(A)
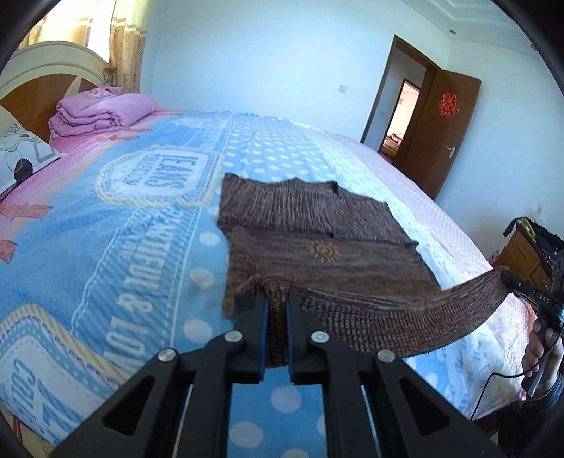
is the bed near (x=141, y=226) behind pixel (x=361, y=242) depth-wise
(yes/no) No.
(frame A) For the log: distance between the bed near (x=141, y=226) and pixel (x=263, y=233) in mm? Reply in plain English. The straight-line distance between the bed near (x=141, y=226) and pixel (x=263, y=233) is 200 mm.
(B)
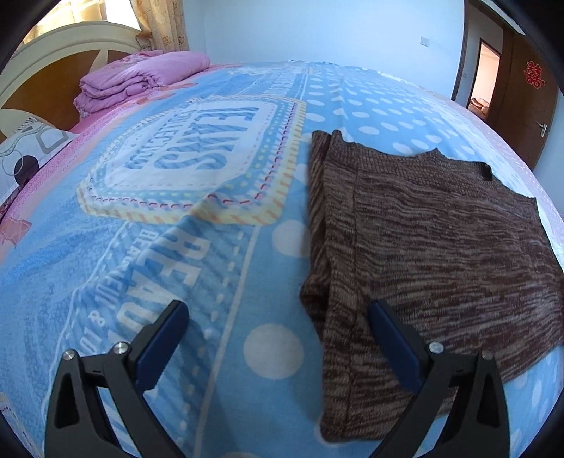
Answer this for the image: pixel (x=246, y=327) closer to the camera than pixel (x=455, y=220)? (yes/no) Yes.
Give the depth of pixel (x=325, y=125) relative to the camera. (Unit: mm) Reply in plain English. Along the camera's viewing axis, pixel (x=325, y=125) is 258 mm out.
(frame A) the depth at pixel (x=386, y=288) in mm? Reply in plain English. The distance between the camera and pixel (x=386, y=288) comes out to 309 mm.
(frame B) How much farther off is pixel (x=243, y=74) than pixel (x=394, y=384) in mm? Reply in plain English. The depth gap between pixel (x=394, y=384) and the farther pixel (x=243, y=74) is 438 mm.
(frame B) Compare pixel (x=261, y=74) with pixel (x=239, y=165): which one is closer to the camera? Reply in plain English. Between pixel (x=261, y=74) and pixel (x=239, y=165), the one closer to the camera is pixel (x=239, y=165).
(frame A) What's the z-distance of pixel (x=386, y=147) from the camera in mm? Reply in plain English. The z-distance from the camera to pixel (x=386, y=147) is 4371 mm.
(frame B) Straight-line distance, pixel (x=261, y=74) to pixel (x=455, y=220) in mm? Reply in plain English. A straight line from pixel (x=261, y=74) to pixel (x=455, y=220) would be 623 mm long.
